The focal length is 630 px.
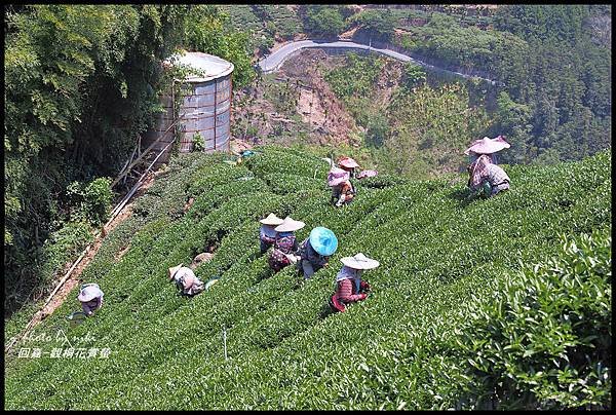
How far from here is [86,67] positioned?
2062 cm

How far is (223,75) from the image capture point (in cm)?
2947

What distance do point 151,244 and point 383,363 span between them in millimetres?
14955

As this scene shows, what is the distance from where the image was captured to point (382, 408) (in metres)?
6.92

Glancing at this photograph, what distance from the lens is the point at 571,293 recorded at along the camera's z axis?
19.9 feet

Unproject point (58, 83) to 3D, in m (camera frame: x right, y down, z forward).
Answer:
(-7.55, -3.74, 19.12)

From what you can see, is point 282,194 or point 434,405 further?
point 282,194

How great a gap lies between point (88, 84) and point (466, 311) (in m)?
19.3

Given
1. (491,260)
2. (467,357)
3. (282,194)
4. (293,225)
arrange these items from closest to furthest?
(467,357), (491,260), (293,225), (282,194)

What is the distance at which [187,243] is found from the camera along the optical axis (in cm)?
1956

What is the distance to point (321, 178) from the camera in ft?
82.3

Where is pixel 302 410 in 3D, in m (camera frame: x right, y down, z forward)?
(-0.07, 2.36, 7.38)

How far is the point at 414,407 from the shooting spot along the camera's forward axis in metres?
6.85

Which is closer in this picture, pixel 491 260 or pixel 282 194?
pixel 491 260

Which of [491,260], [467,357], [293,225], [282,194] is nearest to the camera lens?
[467,357]

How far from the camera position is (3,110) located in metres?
17.7

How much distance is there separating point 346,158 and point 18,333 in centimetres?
1109

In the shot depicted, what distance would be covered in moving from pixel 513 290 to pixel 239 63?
3419 cm

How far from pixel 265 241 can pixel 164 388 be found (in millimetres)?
6528

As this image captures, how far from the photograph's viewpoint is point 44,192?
70.8 feet

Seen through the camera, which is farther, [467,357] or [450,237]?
[450,237]

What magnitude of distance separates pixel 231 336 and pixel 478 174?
605 cm

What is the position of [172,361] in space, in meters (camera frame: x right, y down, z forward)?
(-2.56, 2.91, 12.00)
